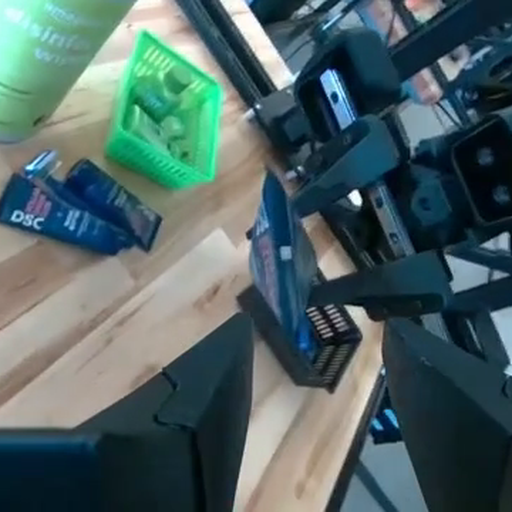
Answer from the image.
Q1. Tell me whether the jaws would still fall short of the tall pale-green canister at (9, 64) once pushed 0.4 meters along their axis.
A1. No

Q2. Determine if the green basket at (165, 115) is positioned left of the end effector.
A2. Yes

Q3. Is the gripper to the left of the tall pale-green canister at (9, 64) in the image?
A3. No

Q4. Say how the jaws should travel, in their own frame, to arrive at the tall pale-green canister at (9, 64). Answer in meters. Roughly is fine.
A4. 0.19 meters to the left, 0.07 meters up and 0.25 meters forward

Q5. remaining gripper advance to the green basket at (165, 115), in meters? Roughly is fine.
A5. Approx. 0.40 meters

